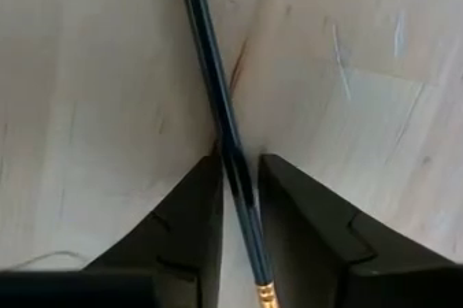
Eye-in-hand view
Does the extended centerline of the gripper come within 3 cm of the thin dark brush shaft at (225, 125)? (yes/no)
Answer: Yes.
